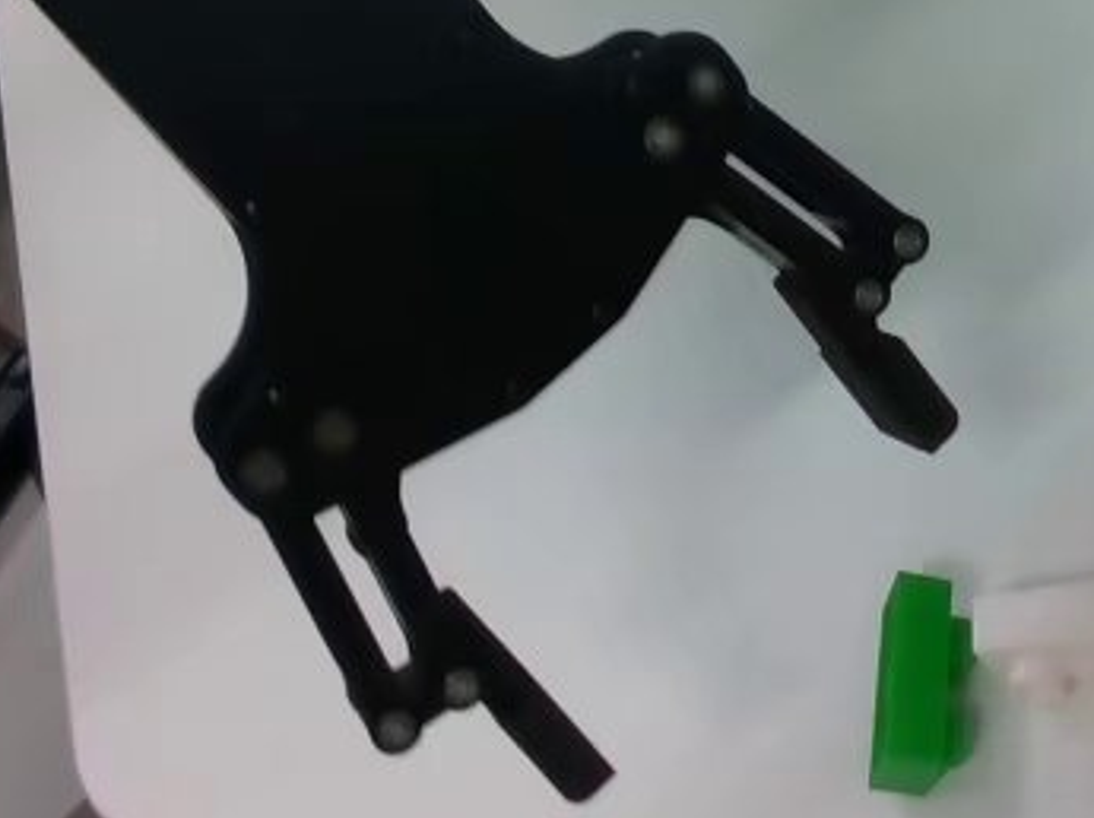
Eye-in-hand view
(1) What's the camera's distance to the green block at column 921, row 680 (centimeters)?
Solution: about 31 cm
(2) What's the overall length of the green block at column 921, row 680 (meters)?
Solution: about 0.03 m
